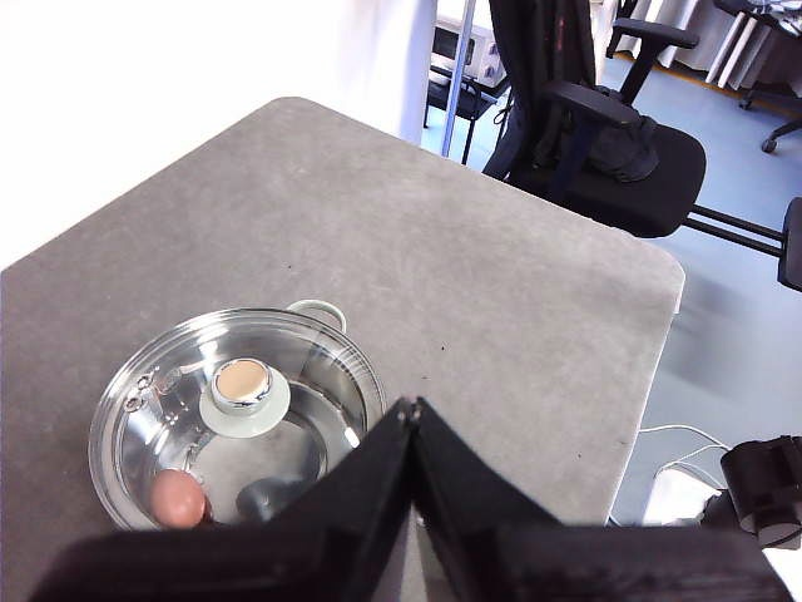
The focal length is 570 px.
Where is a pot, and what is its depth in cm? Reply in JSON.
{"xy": [238, 419], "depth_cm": 44.6}
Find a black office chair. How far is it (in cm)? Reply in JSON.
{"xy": [678, 168], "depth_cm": 163.6}
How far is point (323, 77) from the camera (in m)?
1.181
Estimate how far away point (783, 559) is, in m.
0.528
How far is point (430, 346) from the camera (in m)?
0.725
